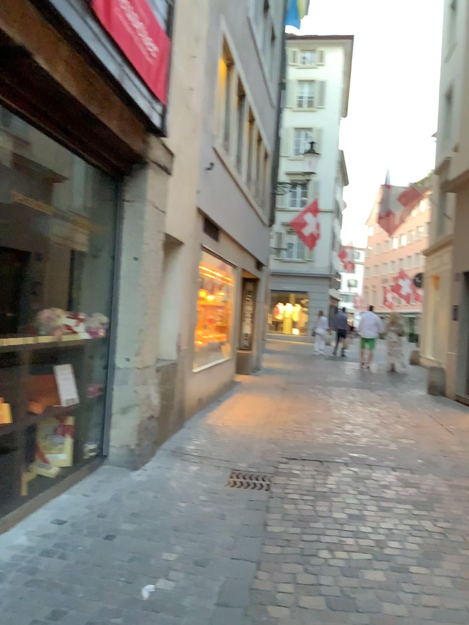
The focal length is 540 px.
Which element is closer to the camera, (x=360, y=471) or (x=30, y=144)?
(x=30, y=144)

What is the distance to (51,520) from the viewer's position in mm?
3332

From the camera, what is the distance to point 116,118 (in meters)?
3.62

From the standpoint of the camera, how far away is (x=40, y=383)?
404 centimetres

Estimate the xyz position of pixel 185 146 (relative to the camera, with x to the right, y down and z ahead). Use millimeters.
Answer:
(-445, -1510, 4933)

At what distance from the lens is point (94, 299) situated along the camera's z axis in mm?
4599

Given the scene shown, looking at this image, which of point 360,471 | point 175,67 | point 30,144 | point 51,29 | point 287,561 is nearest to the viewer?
point 51,29

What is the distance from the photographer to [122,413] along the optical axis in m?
4.60

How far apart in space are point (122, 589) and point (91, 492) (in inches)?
51.9

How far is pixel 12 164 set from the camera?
152 inches

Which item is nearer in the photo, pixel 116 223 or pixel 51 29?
pixel 51 29

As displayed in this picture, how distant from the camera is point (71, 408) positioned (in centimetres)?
416

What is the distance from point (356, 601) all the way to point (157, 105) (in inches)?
135

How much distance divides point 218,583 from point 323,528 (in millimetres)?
1044

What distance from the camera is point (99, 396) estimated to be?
4424 millimetres

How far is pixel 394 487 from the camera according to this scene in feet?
14.9

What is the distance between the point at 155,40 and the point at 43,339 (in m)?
2.32

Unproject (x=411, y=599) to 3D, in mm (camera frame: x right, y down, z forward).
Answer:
(877, 1418, 2718)

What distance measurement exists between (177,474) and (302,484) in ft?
3.40

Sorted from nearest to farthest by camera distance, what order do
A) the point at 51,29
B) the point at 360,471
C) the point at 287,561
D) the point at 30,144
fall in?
1. the point at 51,29
2. the point at 287,561
3. the point at 30,144
4. the point at 360,471

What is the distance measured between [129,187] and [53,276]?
3.22 ft

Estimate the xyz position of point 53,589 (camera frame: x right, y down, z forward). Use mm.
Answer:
(-851, 1300, 2571)
